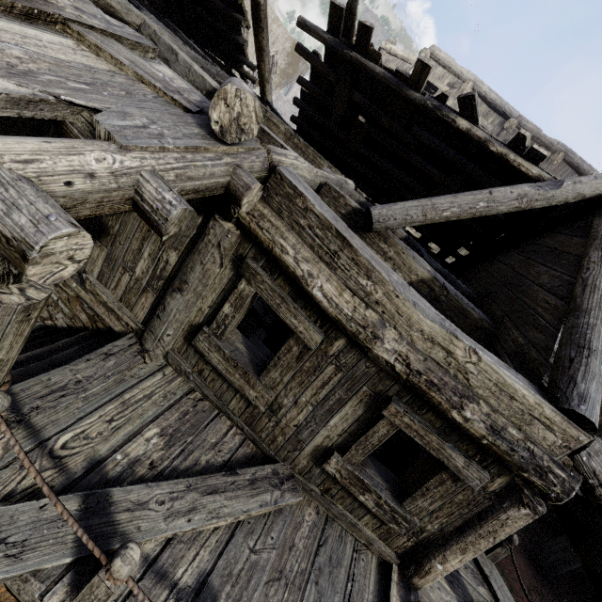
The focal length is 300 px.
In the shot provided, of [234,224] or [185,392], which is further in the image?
[185,392]

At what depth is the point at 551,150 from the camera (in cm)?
1157

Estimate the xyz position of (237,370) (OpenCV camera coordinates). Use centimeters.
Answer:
(-86, 93, 406)

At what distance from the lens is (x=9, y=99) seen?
1768 mm

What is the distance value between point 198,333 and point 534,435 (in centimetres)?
405

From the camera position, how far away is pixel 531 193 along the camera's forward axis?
17.5ft

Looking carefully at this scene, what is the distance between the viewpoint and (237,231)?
362cm

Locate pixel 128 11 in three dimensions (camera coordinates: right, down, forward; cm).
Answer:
(-318, -532, 554)

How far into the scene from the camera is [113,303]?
433 cm

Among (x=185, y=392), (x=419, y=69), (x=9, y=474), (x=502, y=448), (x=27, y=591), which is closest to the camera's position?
(x=27, y=591)

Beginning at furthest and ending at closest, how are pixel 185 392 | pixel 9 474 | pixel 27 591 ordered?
pixel 185 392, pixel 9 474, pixel 27 591

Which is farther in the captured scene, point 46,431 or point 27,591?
point 46,431

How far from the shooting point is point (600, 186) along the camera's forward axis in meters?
5.43

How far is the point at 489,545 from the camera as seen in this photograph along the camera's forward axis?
11.5 feet

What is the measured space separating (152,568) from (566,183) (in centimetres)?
808

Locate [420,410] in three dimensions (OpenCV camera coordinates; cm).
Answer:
(140, 128, 351)

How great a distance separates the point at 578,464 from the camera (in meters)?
3.12

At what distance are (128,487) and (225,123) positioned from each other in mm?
3588

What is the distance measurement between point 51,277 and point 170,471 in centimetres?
283

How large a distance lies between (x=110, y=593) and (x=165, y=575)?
30.5 inches

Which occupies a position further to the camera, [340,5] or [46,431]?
[340,5]

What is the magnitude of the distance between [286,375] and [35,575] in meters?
2.74

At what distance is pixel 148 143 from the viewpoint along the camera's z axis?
211 cm
